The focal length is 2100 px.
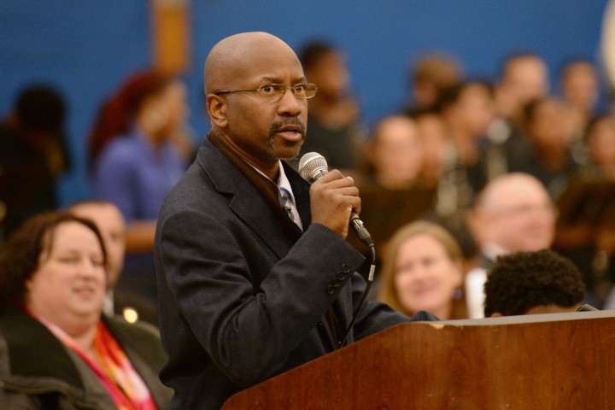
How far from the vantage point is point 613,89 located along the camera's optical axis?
21.2 m

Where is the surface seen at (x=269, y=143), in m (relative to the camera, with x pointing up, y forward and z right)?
(0.12, 3.91, -0.07)

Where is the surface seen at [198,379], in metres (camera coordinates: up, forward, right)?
(-0.32, 3.82, -0.20)

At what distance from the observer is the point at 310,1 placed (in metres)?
18.2

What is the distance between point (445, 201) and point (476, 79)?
4.32 meters

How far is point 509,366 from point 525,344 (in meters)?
0.04

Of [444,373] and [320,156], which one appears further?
[320,156]

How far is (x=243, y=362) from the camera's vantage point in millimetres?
3498

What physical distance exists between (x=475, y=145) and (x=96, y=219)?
297 inches

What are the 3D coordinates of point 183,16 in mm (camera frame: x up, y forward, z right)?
(1487, 16547, -981)

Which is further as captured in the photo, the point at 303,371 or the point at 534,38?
the point at 534,38

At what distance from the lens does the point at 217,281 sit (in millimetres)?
3602

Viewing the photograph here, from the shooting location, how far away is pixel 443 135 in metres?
14.6

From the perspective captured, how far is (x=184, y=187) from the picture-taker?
12.9ft

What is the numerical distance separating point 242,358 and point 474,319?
39cm

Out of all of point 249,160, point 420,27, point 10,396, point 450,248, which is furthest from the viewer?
point 420,27

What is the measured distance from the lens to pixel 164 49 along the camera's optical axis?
16406 mm

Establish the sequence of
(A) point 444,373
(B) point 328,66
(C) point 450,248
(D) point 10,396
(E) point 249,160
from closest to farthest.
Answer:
(A) point 444,373, (E) point 249,160, (D) point 10,396, (C) point 450,248, (B) point 328,66

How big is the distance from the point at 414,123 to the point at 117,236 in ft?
19.0

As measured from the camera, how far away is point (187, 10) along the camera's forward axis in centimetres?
1669

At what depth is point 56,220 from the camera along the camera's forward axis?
678cm

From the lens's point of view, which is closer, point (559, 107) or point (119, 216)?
point (119, 216)

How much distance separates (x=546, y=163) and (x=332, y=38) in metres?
3.85
